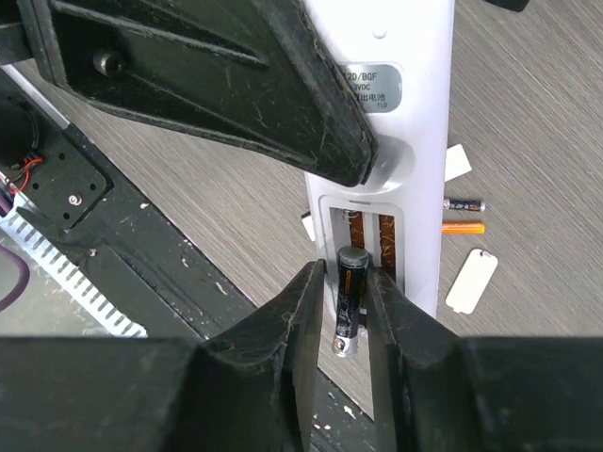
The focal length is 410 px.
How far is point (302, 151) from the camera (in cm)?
10.7
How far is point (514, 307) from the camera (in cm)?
38.6
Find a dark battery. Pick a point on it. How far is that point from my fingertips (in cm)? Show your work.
Where the fingertips would meet: pixel (343, 273), depth ~ 14.9 cm
Dark battery: pixel (350, 300), depth ~ 14.2 cm
Ahead = object depth - fingertip depth = 14.2 - 14.9 = -0.7 cm
Right of the fingertips ~ 0.2 cm
Down from the fingertips ~ 0.9 cm
Straight-line distance = sqrt(ahead**2 + right**2 + down**2) = sqrt((-0.7)**2 + 0.2**2 + 0.9**2) = 1.2 cm
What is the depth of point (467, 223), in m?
0.37
